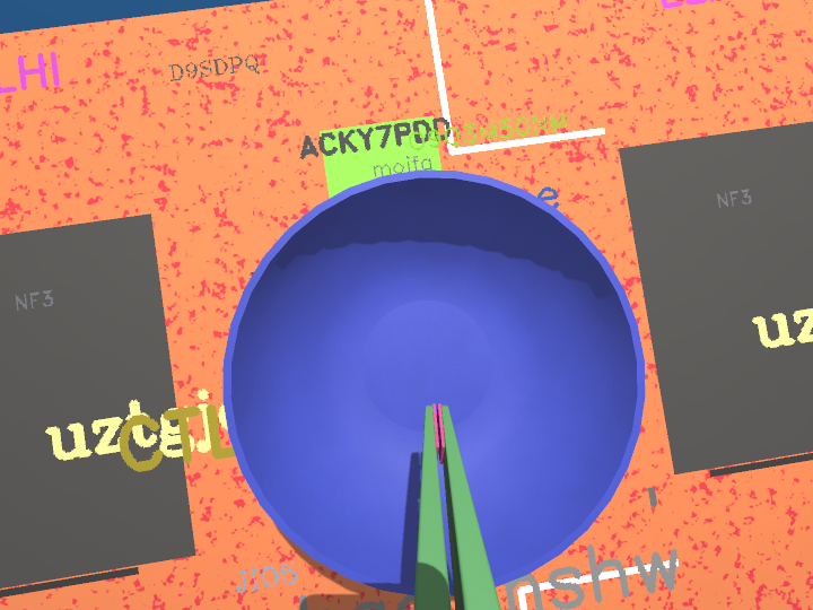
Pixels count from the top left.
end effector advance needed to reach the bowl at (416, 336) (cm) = 5.2
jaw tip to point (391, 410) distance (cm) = 5.0
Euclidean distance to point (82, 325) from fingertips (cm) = 17.4
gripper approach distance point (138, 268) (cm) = 7.5
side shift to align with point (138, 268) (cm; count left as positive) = 13.9
